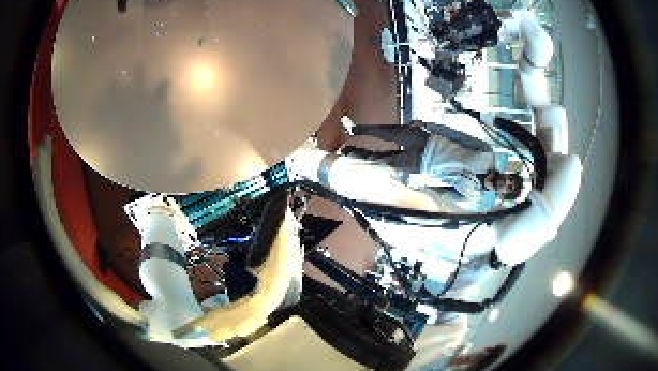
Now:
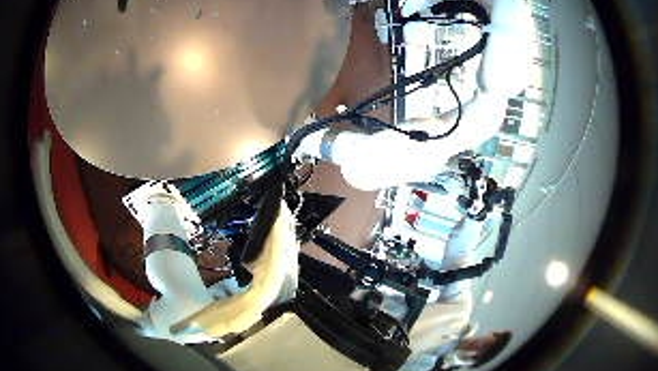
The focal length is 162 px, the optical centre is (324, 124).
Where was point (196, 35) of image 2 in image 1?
[198, 60]
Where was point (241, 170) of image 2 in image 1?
[239, 189]
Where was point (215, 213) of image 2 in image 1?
[212, 229]
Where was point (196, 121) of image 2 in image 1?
[197, 141]
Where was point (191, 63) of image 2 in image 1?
[194, 86]
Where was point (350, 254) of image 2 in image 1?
[349, 277]
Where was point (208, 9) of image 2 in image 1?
[210, 36]
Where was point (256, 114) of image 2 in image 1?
[255, 137]
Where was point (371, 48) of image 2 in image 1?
[378, 68]
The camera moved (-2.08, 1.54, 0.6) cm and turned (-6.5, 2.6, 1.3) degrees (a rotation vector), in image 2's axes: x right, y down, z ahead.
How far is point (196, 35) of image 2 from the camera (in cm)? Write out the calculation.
Match in image 1: (198, 60)
Lens distortion: too large to triangulate
Depth ≈ 20.7 cm
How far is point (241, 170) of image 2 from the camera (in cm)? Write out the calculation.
Match in image 1: (239, 189)
Lens distortion: too large to triangulate
Depth ≈ 38.3 cm
